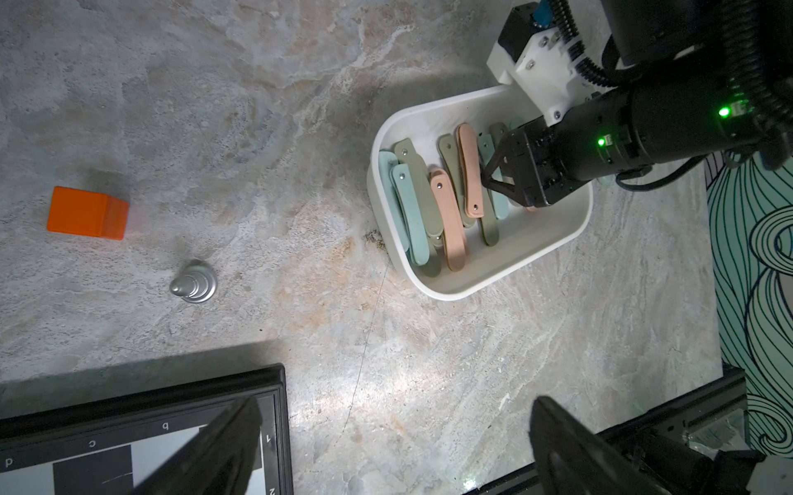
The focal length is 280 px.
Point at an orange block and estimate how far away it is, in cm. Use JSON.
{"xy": [84, 213], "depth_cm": 18.9}
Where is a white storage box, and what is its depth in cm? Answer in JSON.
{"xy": [535, 232], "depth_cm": 33.5}
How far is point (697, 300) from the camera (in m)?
0.486
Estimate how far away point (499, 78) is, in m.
0.266
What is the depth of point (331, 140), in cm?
27.8
